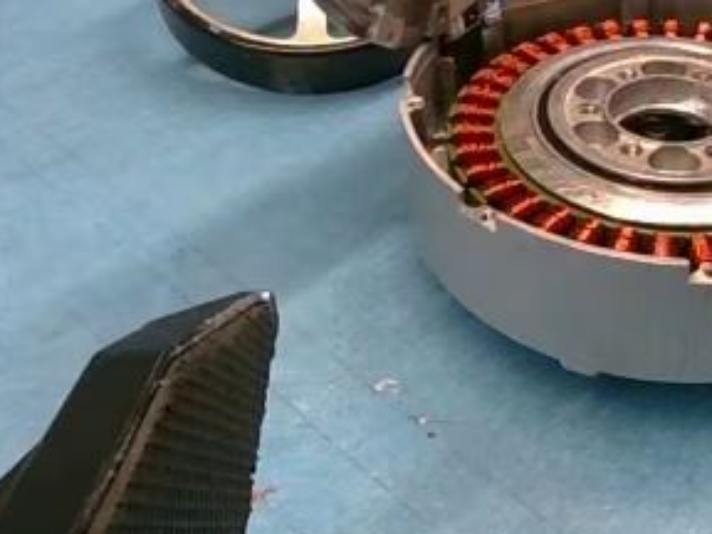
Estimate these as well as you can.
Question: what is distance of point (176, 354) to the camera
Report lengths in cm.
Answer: Roughly 8.4 centimeters.

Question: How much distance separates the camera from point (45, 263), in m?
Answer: Roughly 0.194 meters.

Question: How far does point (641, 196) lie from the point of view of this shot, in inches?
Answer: Roughly 5.8 inches.

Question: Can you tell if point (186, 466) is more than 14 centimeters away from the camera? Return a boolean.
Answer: False

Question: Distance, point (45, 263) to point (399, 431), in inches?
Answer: Roughly 3.1 inches.

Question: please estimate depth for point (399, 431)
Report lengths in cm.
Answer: Roughly 15.6 centimeters.

